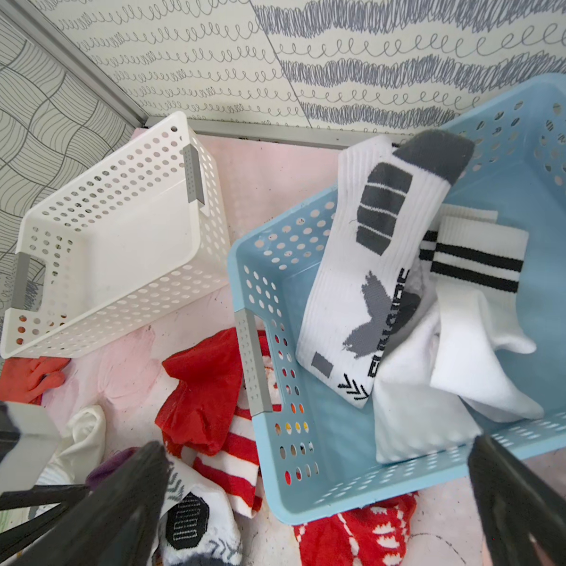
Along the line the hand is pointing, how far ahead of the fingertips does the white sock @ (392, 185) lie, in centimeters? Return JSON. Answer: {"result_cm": 16.3}
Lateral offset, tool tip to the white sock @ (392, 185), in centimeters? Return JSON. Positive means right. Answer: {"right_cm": 5.3}
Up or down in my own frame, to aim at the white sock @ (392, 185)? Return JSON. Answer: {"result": "up"}
